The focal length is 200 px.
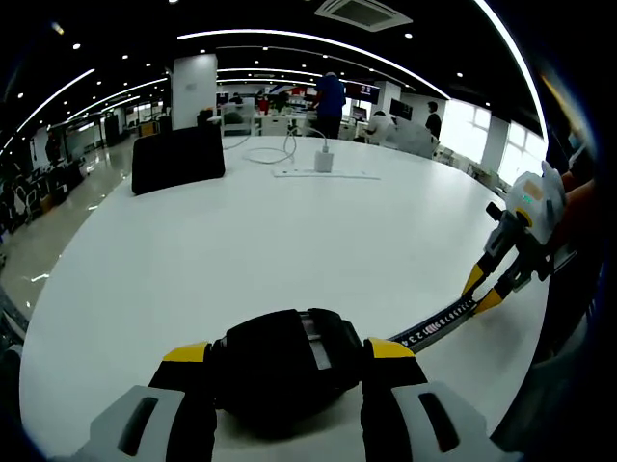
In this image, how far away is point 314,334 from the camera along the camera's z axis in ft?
0.246

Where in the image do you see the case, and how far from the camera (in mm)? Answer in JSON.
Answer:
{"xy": [288, 370], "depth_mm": 63}

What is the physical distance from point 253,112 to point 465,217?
117.60 inches

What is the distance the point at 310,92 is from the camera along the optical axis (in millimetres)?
4749

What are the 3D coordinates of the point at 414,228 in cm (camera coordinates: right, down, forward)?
(20.7, -2.7, 32.7)

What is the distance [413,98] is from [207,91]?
18.858ft

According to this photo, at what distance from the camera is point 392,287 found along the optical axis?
0.704 feet

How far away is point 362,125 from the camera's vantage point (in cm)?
288.7

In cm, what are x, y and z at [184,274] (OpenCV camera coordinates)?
(-12.5, 3.4, 19.9)

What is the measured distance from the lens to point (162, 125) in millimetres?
3475

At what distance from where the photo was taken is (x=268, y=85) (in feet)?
15.676

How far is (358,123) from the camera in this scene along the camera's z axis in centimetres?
291.3

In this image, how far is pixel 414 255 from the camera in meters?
0.265

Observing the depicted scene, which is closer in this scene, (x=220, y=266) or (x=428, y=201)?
(x=220, y=266)

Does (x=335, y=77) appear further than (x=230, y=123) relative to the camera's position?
No

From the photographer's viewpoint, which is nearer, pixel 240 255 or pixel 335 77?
pixel 240 255

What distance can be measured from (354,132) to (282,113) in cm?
123.1

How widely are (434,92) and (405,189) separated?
20.464 ft
